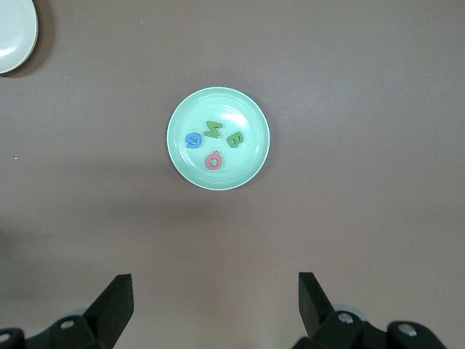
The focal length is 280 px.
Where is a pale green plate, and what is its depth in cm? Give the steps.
Pixel: (219, 131)
Edge pixels: (218, 87), (218, 190)
Size in pixels = 190 - 87 = 103 px
Real size ≈ 19.9 cm
Distance = focal length × real size / size in pixels = 280 × 19.9 / 103 = 54.1 cm
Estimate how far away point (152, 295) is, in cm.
62.6
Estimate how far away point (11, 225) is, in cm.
60.5
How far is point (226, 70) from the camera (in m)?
0.546
